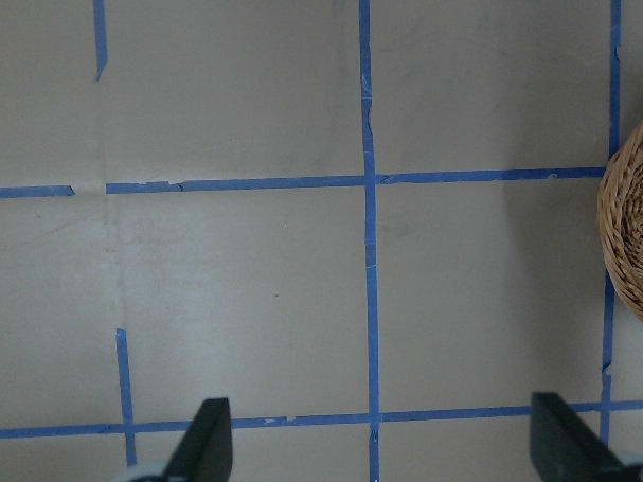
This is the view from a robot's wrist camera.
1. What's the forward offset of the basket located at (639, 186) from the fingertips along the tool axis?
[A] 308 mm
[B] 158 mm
[A]
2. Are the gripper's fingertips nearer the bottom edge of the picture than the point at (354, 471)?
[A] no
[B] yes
[A]
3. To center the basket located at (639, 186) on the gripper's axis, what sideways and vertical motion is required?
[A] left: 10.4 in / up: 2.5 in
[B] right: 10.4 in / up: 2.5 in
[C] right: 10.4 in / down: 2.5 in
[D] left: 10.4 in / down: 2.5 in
[B]
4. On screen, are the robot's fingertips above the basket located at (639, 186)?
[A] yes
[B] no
[B]
